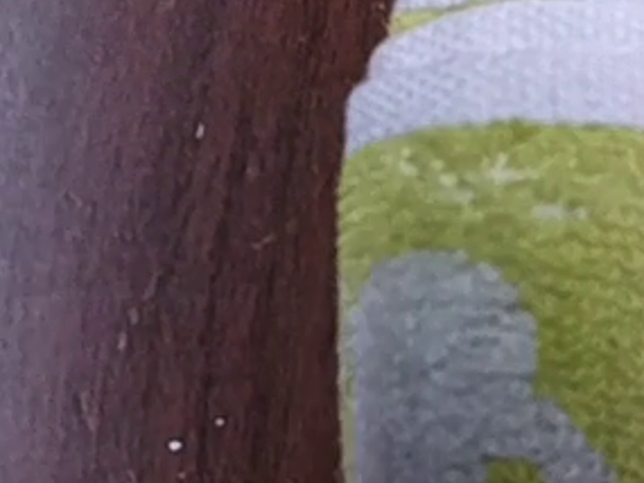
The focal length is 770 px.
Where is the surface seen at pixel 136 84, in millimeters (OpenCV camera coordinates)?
(-24, -21, 98)

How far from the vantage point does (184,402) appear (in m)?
0.095

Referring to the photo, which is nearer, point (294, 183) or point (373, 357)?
point (373, 357)

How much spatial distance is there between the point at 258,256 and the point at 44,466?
0.039m

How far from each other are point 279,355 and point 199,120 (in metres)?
0.032

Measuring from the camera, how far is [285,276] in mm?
98

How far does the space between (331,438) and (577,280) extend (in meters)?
0.054

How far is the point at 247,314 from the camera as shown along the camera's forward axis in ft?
0.318

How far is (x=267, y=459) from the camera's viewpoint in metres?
0.096

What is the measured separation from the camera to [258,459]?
0.313ft

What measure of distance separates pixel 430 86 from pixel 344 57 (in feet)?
0.143

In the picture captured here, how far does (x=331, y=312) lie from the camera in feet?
0.325

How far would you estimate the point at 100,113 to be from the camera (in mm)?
97

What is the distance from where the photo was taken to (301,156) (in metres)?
0.100

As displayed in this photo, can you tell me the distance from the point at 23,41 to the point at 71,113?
13mm

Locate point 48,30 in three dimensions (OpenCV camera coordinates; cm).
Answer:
(-3.7, -2.8, 9.6)

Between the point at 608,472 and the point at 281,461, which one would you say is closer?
the point at 608,472

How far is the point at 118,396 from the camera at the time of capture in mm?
93

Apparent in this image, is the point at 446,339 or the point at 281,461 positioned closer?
the point at 446,339

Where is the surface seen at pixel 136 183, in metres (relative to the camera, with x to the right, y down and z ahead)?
(-0.024, -0.008, 0.096)
